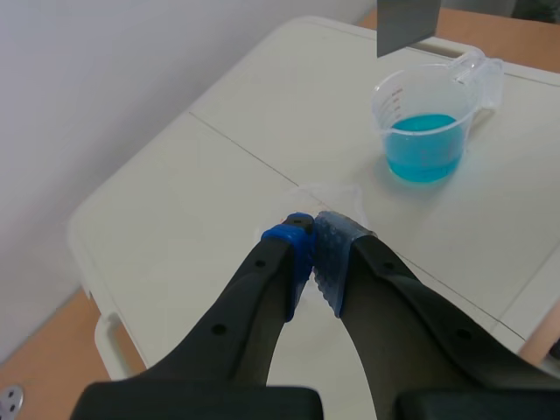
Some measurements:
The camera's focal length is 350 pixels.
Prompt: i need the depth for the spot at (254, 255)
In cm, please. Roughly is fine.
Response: 8 cm

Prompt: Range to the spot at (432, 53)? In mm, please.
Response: 466 mm

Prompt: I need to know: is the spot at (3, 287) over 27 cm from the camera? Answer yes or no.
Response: yes

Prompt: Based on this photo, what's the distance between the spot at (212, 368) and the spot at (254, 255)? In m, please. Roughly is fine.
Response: 0.03 m

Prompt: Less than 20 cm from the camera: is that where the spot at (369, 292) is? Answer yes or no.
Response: yes

